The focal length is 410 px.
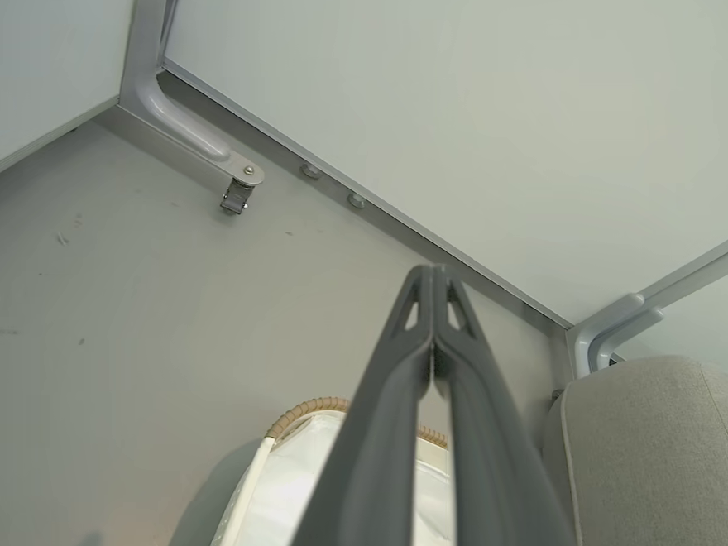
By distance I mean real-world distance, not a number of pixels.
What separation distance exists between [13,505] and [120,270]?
27.8 centimetres

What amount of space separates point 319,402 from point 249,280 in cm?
29.7

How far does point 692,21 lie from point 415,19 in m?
0.374

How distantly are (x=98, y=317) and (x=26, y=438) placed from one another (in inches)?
5.78

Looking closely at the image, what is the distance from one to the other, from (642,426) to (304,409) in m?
0.461

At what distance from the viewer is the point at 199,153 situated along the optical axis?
24.98 inches

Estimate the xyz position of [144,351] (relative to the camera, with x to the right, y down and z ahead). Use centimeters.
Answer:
(-26.3, 9.5, 51.4)

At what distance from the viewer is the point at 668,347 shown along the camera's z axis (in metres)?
0.838

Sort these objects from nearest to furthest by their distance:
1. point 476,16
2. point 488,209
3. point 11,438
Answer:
point 11,438 → point 476,16 → point 488,209

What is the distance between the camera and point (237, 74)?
687 mm

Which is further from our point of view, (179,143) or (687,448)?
(179,143)

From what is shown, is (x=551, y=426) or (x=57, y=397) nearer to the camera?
(x=57, y=397)

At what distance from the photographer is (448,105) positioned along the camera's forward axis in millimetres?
631

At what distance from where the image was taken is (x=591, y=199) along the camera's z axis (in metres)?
0.666

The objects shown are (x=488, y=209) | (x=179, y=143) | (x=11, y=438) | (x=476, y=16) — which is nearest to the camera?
(x=11, y=438)

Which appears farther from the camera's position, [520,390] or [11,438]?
[520,390]

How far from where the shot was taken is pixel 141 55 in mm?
561

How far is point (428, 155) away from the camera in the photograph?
695 millimetres

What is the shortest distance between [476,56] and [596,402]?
0.560 meters

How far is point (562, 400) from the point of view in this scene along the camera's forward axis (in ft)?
2.120

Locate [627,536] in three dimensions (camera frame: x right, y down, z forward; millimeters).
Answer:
(326, 330, 438)

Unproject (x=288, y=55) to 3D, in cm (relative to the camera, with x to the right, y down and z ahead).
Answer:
(-11.5, -33.6, 64.6)

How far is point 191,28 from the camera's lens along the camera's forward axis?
0.657 m
